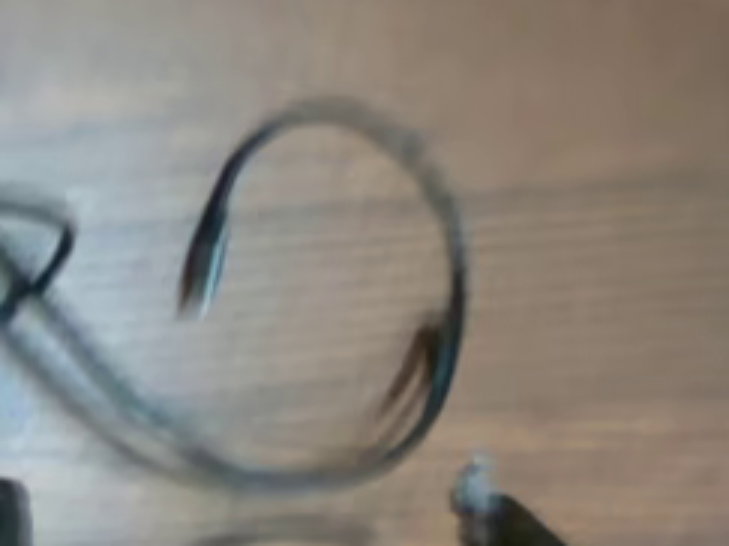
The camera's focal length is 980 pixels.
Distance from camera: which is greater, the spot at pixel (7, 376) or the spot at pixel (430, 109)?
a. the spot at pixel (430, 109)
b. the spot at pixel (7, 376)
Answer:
a. the spot at pixel (430, 109)
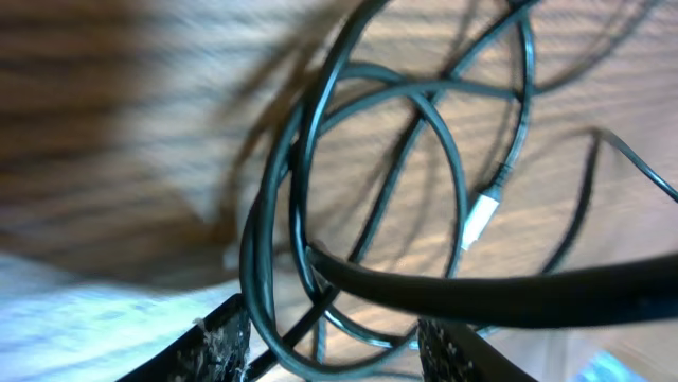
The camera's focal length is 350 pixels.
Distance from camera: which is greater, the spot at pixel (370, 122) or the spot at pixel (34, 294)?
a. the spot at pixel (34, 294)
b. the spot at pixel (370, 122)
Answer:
b. the spot at pixel (370, 122)
